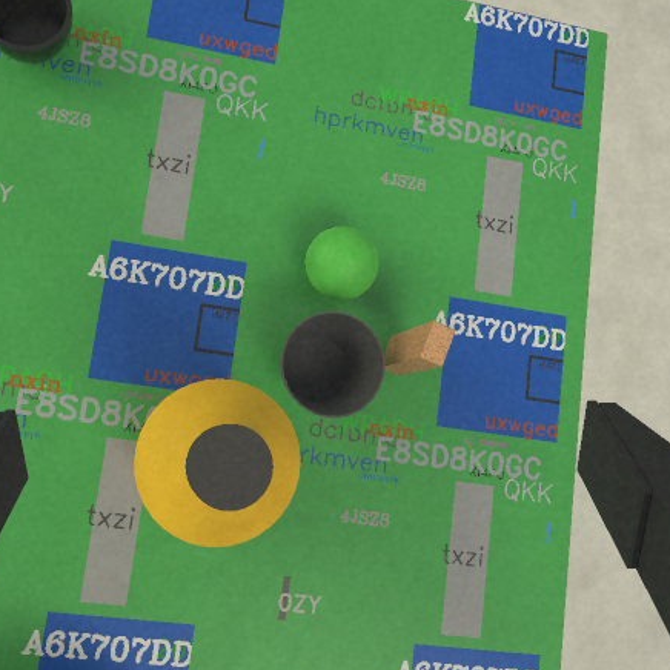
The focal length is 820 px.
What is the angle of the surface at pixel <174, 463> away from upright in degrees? 34
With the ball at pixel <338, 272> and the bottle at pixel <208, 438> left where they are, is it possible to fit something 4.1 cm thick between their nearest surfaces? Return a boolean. True
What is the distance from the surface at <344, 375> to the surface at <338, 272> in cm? 6.2
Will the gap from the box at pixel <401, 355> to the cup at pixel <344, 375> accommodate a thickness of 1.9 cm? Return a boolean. False
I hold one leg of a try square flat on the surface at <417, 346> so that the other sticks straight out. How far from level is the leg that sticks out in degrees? 1
